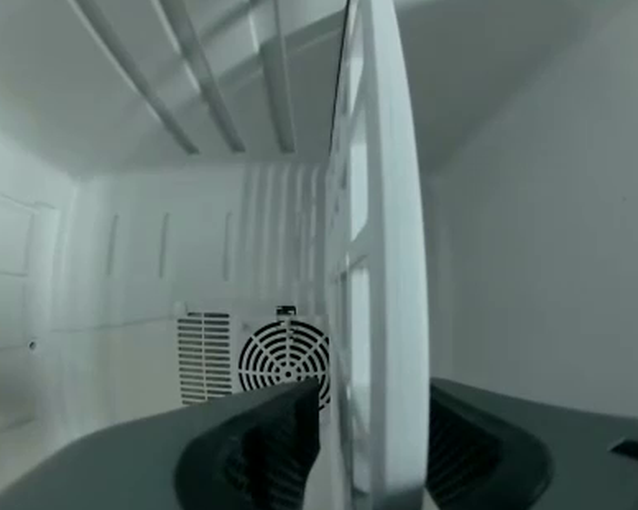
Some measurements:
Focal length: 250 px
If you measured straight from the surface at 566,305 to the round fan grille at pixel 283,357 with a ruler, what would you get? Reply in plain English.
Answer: A string stretched from the surface at 566,305 to the round fan grille at pixel 283,357 would measure 18.5 cm.
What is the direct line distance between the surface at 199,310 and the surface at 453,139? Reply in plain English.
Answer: From the surface at 199,310 to the surface at 453,139 it is 24.2 cm.
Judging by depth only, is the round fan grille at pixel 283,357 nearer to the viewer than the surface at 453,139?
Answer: No
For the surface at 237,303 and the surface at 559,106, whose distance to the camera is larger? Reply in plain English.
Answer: From the camera's viewpoint, the farther of the surface at 237,303 and the surface at 559,106 is the surface at 237,303.
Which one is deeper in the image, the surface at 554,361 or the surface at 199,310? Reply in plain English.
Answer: Of the surface at 199,310 and the surface at 554,361, the one farther from the camera is the surface at 199,310.
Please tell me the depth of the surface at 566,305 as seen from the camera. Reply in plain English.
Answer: The estimated depth of the surface at 566,305 from the camera is 8.3 cm.
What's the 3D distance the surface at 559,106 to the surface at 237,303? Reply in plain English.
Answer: Taking depth into account, the surface at 559,106 and the surface at 237,303 are 24.9 cm apart.
